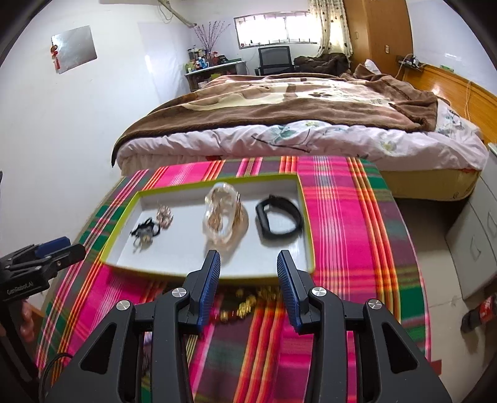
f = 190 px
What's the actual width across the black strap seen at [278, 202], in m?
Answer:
around 0.053 m
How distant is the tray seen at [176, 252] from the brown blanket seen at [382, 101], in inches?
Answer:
around 50.1 in
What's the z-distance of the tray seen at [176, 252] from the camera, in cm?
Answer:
around 23.9 cm
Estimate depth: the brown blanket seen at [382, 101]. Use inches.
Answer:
around 31.4 in
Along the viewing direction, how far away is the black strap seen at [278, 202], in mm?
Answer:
around 253 mm
